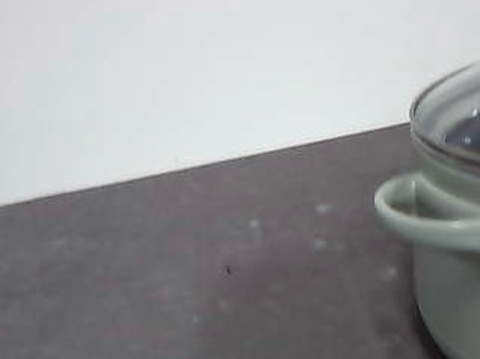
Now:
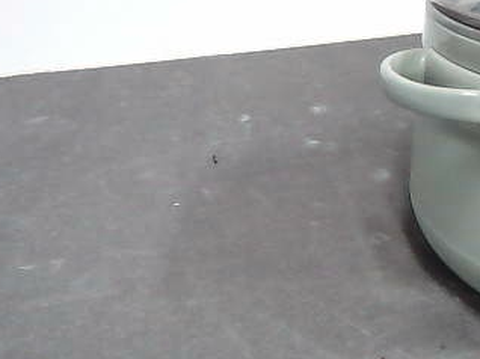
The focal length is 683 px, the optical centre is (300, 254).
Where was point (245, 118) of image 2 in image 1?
[254, 224]
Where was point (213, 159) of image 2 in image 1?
[227, 269]
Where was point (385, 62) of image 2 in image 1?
[378, 195]
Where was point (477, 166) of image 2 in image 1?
[474, 281]
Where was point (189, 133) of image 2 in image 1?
[202, 244]
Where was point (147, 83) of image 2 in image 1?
[159, 196]
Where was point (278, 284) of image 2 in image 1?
out of view
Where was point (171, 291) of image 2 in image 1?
out of view
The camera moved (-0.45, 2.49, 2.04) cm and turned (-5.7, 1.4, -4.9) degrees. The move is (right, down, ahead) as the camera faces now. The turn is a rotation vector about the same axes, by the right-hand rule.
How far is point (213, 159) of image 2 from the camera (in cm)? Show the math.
Match in image 1: (227, 269)
Lens distortion: small
Corrected for the turn = (227, 269) rotated by (5.7, -1.4, 4.9) degrees = (212, 194)
Disparity in y = 194 - 159 = 35 px
Pixels from centre = 194 - 254 = -60 px
Depth = (focal length * move down - pixels from centre * move ahead) / disparity = (683 * 2.49 - (-60) * 2.04) / 35 = (1700.67 - (-122.4)) / 35 = 1823.07 / 35 = 52.1 cm
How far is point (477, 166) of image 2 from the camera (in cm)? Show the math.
Match in image 1: (474, 281)
Lens distortion: small
Corrected for the turn = (474, 281) rotated by (5.7, -1.4, 4.9) degrees = (456, 227)
Disparity in y = 227 - 166 = 61 px
Pixels from centre = 227 - 254 = -27 px
Depth = (focal length * move down - pixels from centre * move ahead) / disparity = (683 * 2.49 - (-27) * 2.04) / 61 = (1700.67 - (-55.08)) / 61 = 1755.75 / 61 = 28.8 cm
